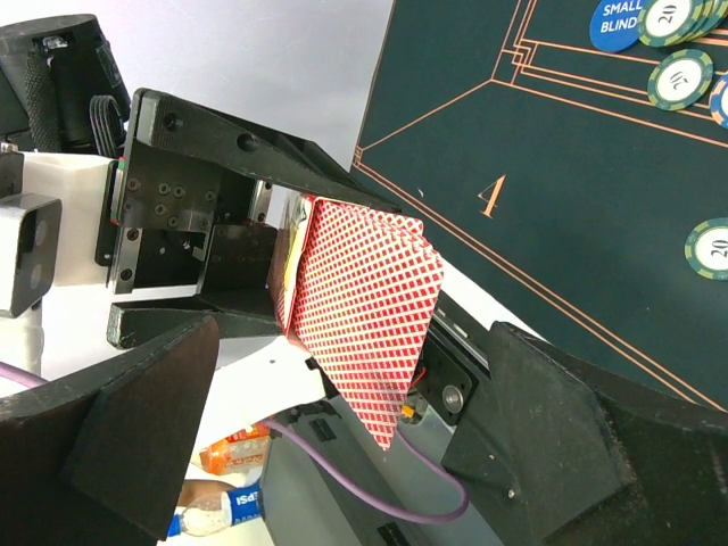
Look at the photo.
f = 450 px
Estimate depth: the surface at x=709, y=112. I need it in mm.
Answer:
292 mm
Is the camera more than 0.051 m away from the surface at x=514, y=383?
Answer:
yep
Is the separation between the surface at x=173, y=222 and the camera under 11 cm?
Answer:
nope
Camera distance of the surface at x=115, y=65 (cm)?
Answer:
24.5 cm
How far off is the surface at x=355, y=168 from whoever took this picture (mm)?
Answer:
660 mm
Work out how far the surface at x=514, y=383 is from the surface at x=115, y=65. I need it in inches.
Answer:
10.2 in
